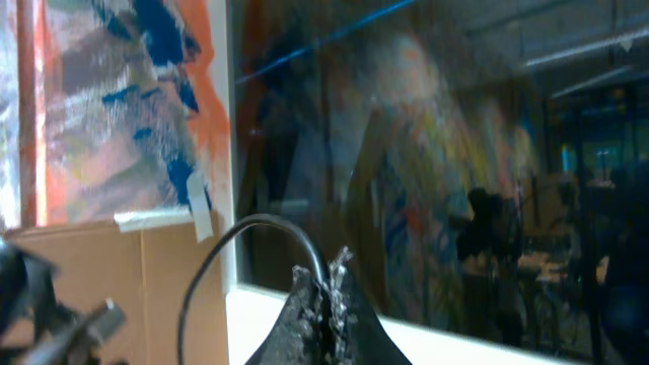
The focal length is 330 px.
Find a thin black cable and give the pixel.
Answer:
(204, 262)

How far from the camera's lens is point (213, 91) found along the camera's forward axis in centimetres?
99.3

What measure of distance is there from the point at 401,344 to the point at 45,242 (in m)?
0.748

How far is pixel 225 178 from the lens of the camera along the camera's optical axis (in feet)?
3.288

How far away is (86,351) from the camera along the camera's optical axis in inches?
11.64

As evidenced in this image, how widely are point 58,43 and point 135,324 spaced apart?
67.2cm

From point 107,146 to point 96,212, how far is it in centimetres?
15.7

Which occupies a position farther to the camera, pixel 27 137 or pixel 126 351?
pixel 126 351

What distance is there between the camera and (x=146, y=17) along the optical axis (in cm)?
86.3

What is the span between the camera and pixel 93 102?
0.762 metres

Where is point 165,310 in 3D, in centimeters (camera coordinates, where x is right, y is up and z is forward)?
(-40.2, -33.5, 84.4)

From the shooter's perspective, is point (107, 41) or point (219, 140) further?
point (219, 140)

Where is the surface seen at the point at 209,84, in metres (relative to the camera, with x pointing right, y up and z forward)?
(-0.336, 0.289, 0.984)

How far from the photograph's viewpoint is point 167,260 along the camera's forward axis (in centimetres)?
85.5

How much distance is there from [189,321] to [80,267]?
30.9cm

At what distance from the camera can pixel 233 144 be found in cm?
103.2

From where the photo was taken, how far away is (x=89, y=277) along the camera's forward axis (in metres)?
0.730

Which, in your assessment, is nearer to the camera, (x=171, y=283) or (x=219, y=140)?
(x=171, y=283)
